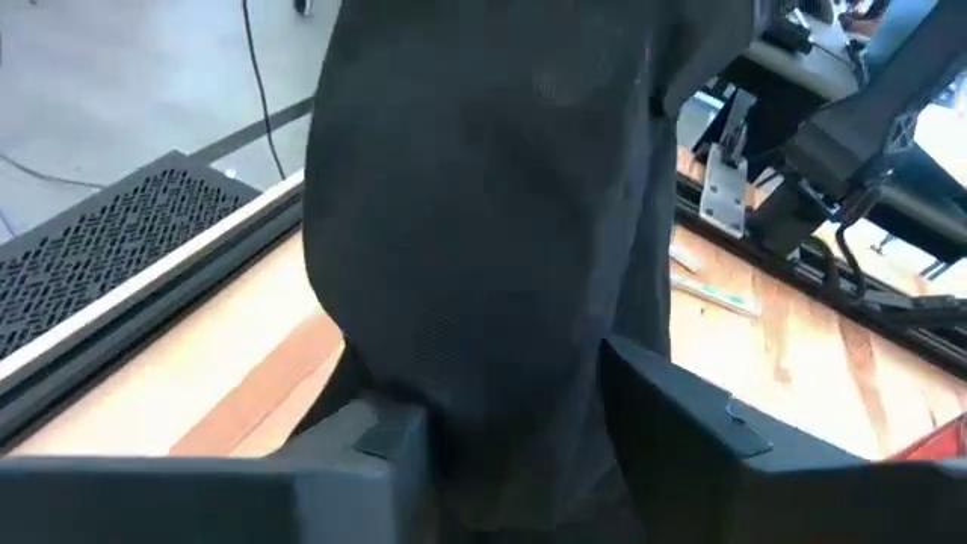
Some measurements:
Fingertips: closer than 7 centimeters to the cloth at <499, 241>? yes
